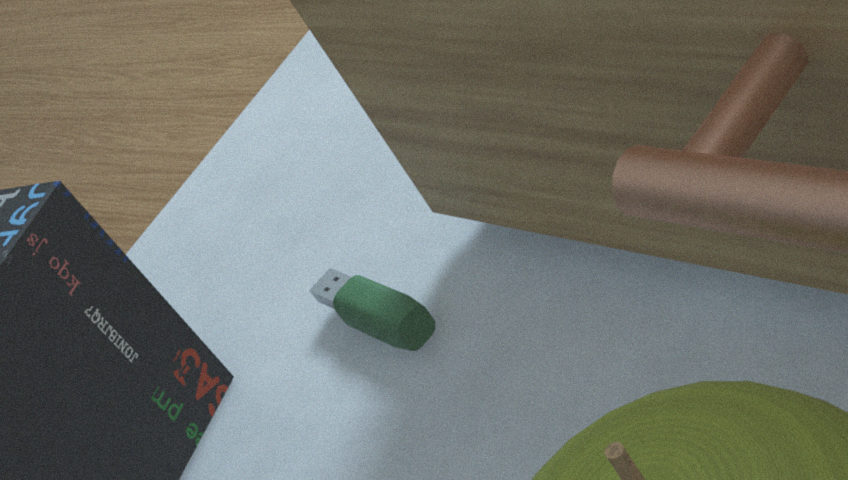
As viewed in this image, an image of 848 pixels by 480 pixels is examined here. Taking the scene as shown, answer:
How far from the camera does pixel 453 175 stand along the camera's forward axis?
309 millimetres

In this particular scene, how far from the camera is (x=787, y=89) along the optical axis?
204 millimetres

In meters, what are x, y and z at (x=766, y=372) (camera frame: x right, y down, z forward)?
(0.066, 0.026, 0.259)

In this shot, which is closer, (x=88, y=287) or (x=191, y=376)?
(x=88, y=287)

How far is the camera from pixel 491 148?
0.947 ft

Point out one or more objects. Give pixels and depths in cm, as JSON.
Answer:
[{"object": "plug", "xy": [376, 309], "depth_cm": 31.3}]

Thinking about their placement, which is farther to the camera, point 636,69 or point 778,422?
point 636,69

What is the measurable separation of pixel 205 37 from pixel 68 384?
2336mm

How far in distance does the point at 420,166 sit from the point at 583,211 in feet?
0.157

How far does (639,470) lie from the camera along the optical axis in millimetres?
174

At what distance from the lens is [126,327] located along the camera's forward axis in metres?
0.313

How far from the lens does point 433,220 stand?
34.8cm

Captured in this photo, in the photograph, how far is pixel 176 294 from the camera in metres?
0.383

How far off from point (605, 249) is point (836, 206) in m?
0.134

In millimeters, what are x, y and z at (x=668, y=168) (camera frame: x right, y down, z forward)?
(35, -10, 194)

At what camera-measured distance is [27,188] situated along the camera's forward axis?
304 mm

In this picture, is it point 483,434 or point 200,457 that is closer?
point 483,434

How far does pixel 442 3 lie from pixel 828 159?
0.260 feet
